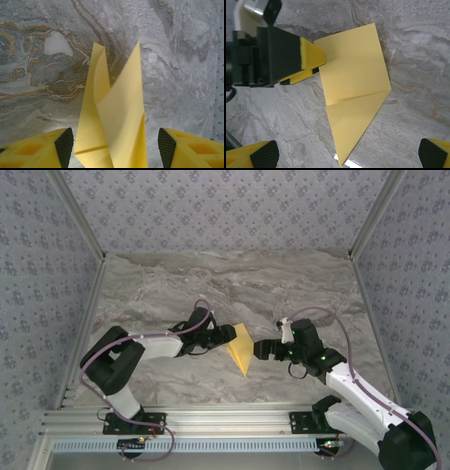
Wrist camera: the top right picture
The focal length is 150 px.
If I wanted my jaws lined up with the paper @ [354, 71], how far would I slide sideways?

Right by 1.0 cm

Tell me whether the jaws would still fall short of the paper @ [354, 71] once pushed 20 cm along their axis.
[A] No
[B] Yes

A

